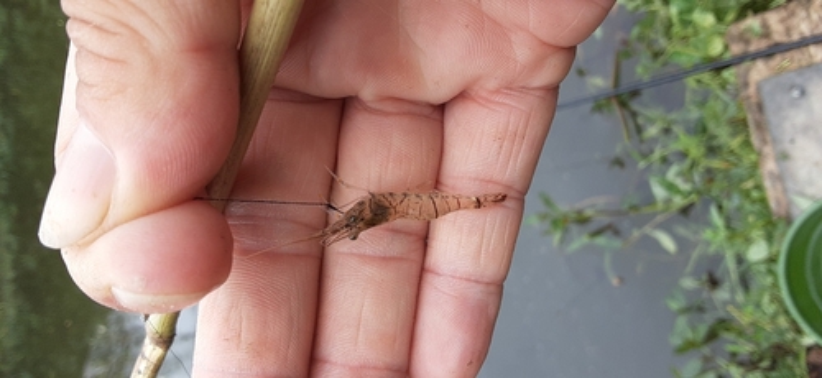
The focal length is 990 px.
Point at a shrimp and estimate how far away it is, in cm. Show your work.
Position in the image: (400, 209)
Endpoints: (313, 237), (505, 194)
Size in pixels = sqrt((505 - 313)^2 + (237 - 194)^2) = 197 px
Real size: about 3.6 cm
Depth = focal length * real size / size in pixels = 990 * 3.6 / 197 = 18.1 cm
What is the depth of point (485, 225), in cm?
18.9
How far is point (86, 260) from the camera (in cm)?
14.4
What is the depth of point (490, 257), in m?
0.189
